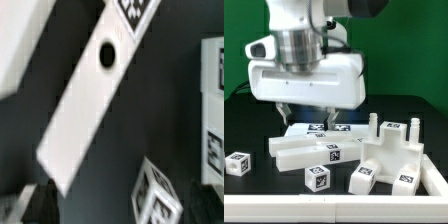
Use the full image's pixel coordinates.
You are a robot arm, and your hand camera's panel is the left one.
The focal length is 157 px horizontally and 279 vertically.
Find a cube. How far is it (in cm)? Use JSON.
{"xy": [158, 192], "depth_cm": 15.0}
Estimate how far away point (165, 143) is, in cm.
17.9
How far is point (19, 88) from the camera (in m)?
0.166
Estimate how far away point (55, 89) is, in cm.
16.7
